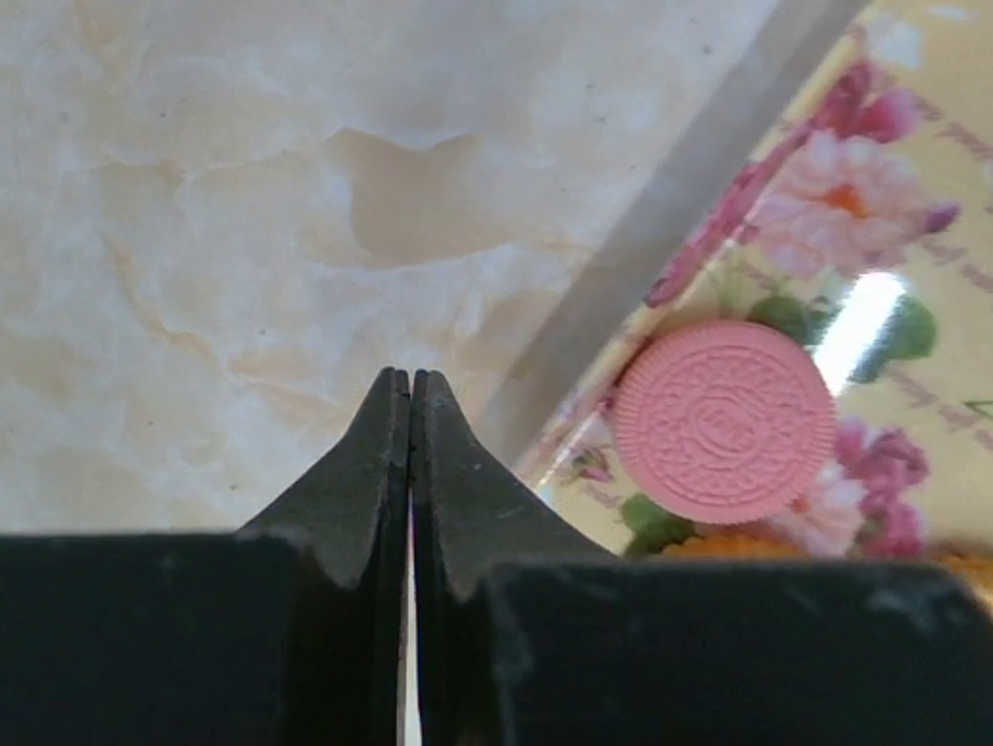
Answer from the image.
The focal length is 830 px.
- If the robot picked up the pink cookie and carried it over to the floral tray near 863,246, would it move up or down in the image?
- up
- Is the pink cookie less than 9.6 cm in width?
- yes
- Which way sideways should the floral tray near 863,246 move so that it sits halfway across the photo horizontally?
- left
